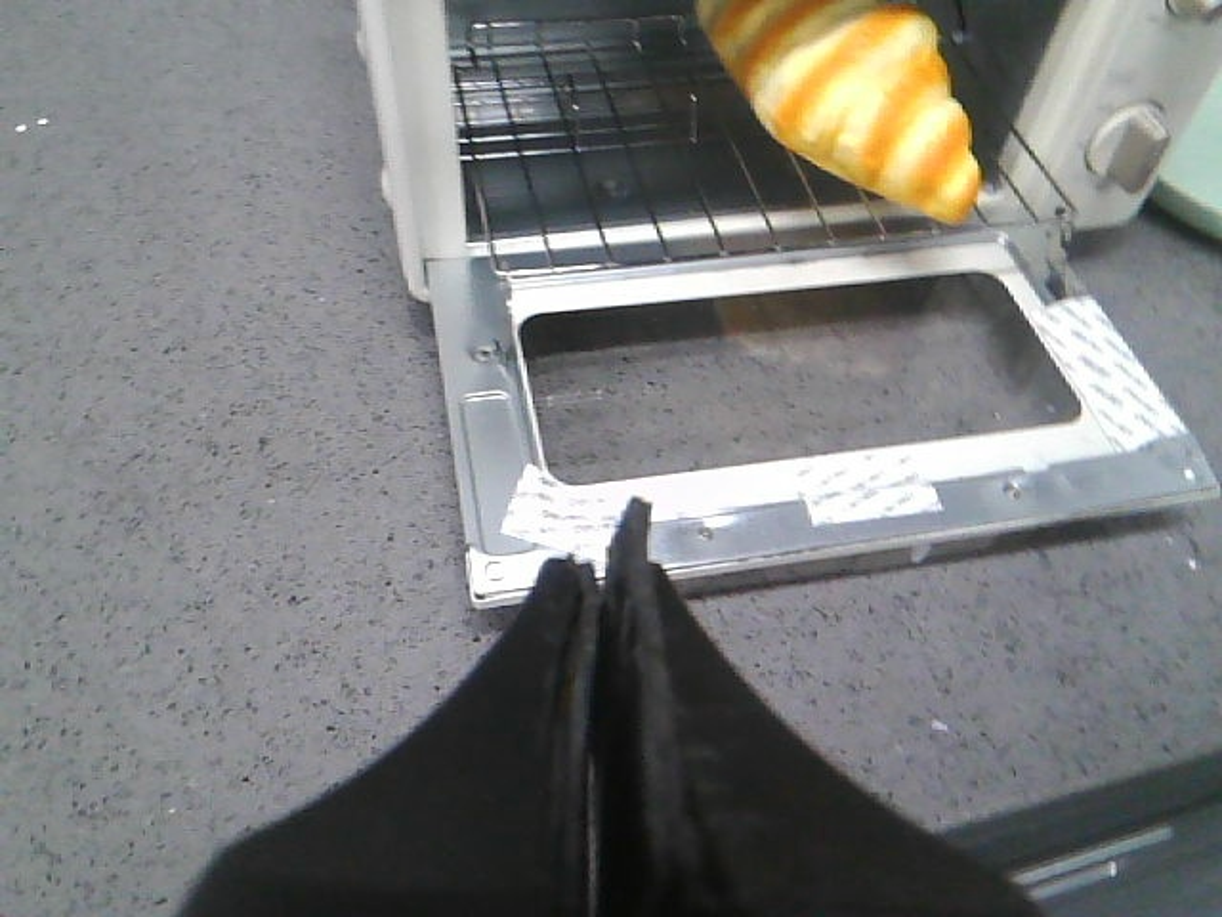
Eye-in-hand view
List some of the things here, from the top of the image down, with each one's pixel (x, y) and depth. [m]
1. yellow toy croissant: [856, 88]; 0.370 m
2. silver toaster oven: [631, 287]; 0.403 m

